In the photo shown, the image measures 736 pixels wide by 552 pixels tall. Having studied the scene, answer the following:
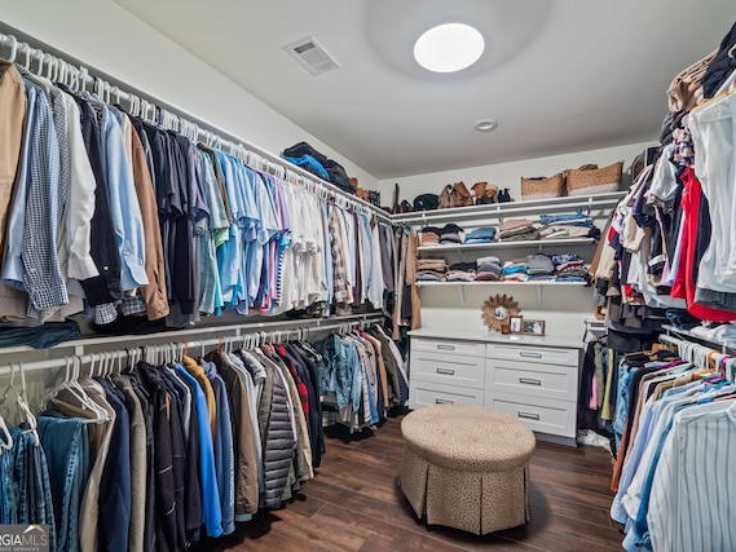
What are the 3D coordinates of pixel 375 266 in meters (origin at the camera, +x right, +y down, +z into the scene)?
(0.08, -0.08, 2.93)

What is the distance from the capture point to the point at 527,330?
3152mm

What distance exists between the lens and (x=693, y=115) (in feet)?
3.20

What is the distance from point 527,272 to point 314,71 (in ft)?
7.70

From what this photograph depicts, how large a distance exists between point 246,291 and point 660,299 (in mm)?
1934

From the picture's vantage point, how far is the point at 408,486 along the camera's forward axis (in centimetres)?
181

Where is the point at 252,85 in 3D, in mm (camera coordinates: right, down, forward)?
(-770, -1286, 2284)

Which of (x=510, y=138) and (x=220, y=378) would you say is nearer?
(x=220, y=378)

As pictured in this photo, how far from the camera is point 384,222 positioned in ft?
11.7

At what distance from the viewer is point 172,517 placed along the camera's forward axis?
1.33 metres

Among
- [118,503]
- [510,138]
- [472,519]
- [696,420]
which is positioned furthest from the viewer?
[510,138]

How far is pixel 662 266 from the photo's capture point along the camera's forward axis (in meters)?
1.27

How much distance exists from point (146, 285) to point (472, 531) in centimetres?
180

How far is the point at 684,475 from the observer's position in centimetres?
97

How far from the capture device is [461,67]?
75.5 inches

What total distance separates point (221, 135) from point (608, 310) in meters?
2.63

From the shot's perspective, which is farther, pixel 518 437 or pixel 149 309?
pixel 518 437

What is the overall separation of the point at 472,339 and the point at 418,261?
1.02 meters

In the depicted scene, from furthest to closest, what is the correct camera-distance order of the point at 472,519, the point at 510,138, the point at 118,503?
the point at 510,138 → the point at 472,519 → the point at 118,503

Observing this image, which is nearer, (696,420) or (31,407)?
(696,420)

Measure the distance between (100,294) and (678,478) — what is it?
1.91m

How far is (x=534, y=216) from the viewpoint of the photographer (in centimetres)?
322

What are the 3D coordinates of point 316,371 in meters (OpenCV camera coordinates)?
(-0.32, 0.61, 2.14)
